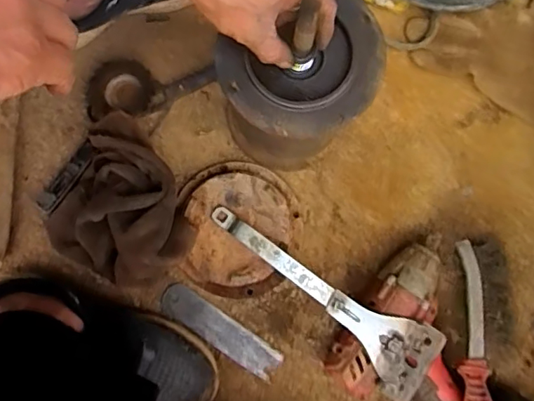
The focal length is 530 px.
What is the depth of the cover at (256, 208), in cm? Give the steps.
Endpoints: (238, 161), (238, 299)
True size ≈ 16.2 cm
Size in the image = 299 - 161 = 138 px
Distance from the camera = focal length * true size / size in the image = 530 * 16.2 / 138 = 62.2 cm
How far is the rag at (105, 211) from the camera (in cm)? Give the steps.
Endpoints: (146, 139), (59, 254)
True size ≈ 16.6 cm
Size in the image = sqrt((146 - 59)^2 + (254 - 139)^2) = 144 px
Distance from the camera = focal length * true size / size in the image = 530 * 16.6 / 144 = 61.1 cm
